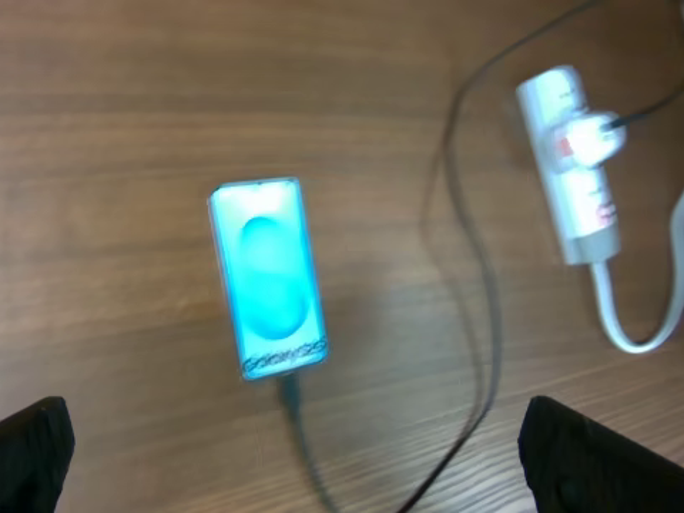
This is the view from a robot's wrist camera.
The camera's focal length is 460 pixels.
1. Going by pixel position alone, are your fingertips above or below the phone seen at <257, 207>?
In the image, the fingertips are below the phone seen at <257, 207>.
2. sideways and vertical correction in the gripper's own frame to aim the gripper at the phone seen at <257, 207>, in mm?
Go 32 mm to the left and 47 mm down.
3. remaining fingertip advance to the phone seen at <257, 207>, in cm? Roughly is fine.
Roughly 26 cm ahead of the tips.
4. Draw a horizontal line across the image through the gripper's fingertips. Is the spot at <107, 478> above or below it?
In the image, the spot at <107, 478> is below the gripper's fingertips.
